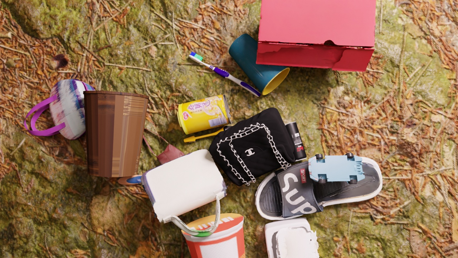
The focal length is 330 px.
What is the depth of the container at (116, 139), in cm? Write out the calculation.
Edges: (116, 91), (116, 177)
Physical size ≈ 18.1 cm
Apparent size = 177 − 91 = 86 px
Distance = focal length × physical size / apparent size = 330 × 18.1 / 86 = 69.5 cm
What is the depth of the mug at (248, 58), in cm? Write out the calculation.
Edges: (231, 44), (279, 84)
Physical size ≈ 13.3 cm
Apparent size = √((279 − 231)² + (84 − 44)²) = 62 px
Distance = focal length × physical size / apparent size = 330 × 13.3 / 62 = 70.8 cm
